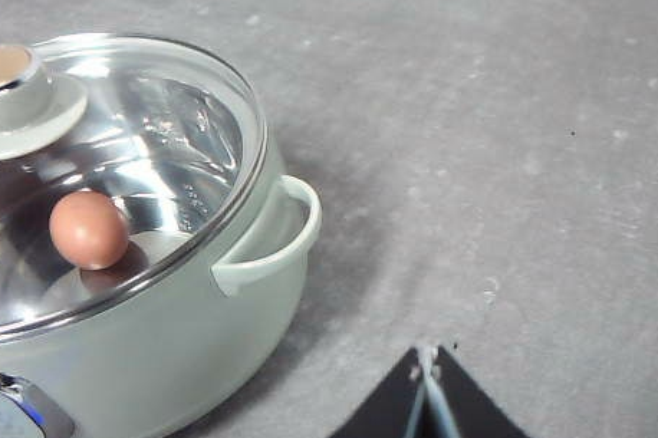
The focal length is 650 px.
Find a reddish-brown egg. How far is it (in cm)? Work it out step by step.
Location: (89, 227)
Edge pixels: (63, 199), (113, 263)
Size in pixels = √((113 − 63)² + (263 − 199)²) = 81 px
Actual size ≈ 4.8 cm
Distance = focal length × actual size / size in pixels = 650 × 4.8 / 81 = 38.5 cm
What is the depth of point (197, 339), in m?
0.333
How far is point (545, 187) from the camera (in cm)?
51.7
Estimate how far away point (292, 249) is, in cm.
32.1
